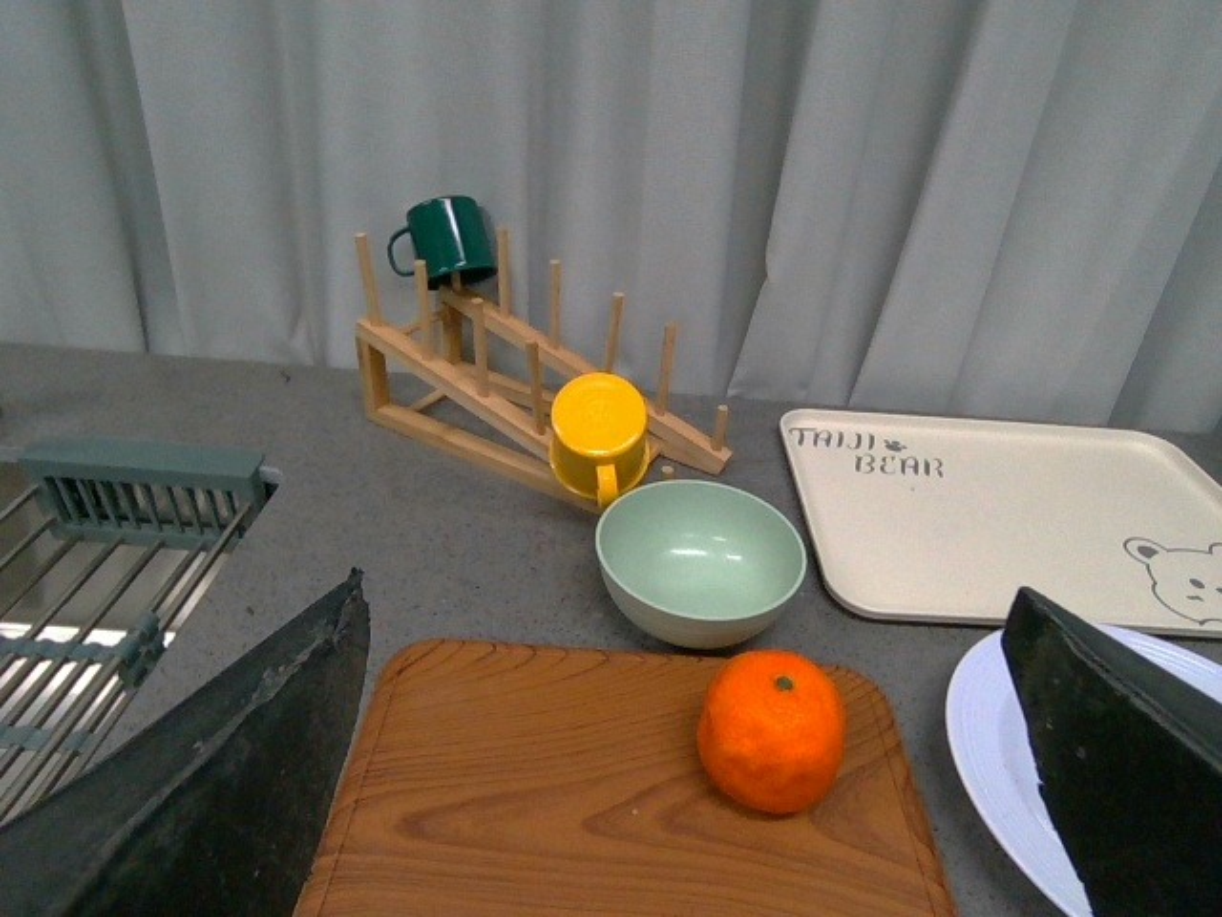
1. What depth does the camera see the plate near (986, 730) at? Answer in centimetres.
~41.8 centimetres
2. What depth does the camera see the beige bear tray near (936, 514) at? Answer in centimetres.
~63.5 centimetres
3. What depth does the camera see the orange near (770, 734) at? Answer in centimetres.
~35.3 centimetres
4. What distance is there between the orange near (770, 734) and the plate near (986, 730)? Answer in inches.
~5.9 inches
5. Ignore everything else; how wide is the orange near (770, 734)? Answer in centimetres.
~6.8 centimetres
